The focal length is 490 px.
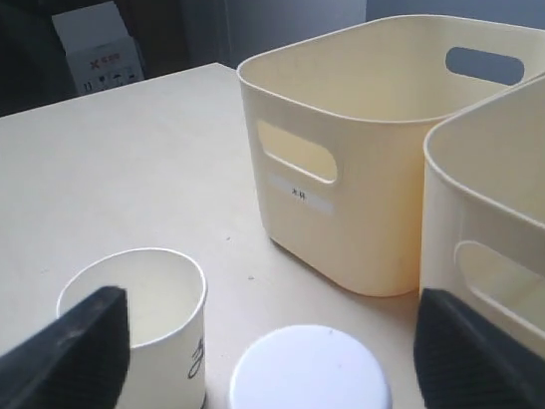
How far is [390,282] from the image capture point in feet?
1.128

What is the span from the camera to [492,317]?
227mm

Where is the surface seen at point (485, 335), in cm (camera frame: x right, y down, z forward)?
(4.0, 2.5, 9.3)

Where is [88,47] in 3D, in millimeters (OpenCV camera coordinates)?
(-546, -466, 1460)

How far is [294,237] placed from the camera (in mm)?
384

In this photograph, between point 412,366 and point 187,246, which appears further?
point 187,246

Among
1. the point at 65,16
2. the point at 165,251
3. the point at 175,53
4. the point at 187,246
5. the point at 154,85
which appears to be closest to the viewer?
the point at 165,251

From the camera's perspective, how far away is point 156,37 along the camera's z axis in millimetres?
1679

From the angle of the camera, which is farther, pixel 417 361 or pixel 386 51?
pixel 386 51

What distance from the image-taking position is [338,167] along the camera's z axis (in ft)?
0.986

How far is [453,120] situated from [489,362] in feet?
0.679

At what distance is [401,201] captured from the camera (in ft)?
0.978

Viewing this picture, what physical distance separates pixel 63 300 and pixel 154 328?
6.9cm

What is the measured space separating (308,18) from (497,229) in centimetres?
107.4

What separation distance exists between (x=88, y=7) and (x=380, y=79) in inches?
49.26

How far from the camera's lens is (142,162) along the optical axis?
56.9 centimetres

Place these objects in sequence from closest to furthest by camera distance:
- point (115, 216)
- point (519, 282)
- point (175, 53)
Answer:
point (519, 282) < point (115, 216) < point (175, 53)

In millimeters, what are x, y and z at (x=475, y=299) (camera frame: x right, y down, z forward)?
(95, 44, 231)

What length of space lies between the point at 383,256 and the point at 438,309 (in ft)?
0.747

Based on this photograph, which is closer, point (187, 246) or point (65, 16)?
point (187, 246)

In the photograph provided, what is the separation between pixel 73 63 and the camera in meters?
1.444

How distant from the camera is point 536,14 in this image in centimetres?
71.1

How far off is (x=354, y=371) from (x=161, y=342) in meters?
0.129
